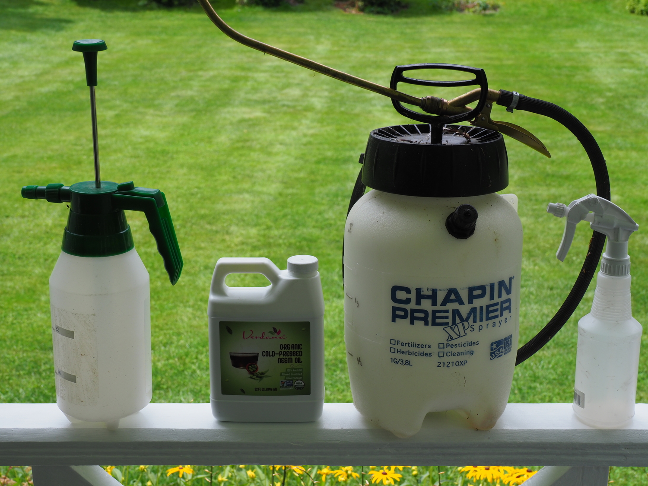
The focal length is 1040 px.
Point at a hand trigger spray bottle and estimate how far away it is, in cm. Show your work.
Pixel: (102, 288)
Opposite edges: (102, 42), (109, 427)
Size in the image = √((109 - 102)² + (427 - 42)²) = 385 px
Real size ≈ 42.0 cm
Depth = focal length · real size / size in the image = 1040 · 42.0 / 385 = 113.5 cm
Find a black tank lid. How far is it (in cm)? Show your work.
Pixel: (436, 162)
Opposite edges: (363, 160), (507, 163)
Size in the image = √((507 - 363)² + (163 - 160)²) = 144 px
Real size ≈ 14.9 cm
Depth = focal length · real size / size in the image = 1040 · 14.9 / 144 = 107.6 cm
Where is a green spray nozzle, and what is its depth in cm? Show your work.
Pixel: (110, 220)
Opposite edges: (22, 190), (176, 240)
Size in the image = √((176 - 22)² + (240 - 190)²) = 162 px
Real size ≈ 17.4 cm
Depth = focal length · real size / size in the image = 1040 · 17.4 / 162 = 111.7 cm
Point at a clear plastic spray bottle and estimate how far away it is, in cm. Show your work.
Pixel: (605, 319)
Opposite edges: (597, 196), (609, 427)
Size in the image = √((609 - 597)² + (427 - 196)²) = 231 px
Real size ≈ 25.6 cm
Depth = focal length · real size / size in the image = 1040 · 25.6 / 231 = 115.3 cm
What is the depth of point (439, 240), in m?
1.08
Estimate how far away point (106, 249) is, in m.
1.12
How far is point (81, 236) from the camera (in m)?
1.12
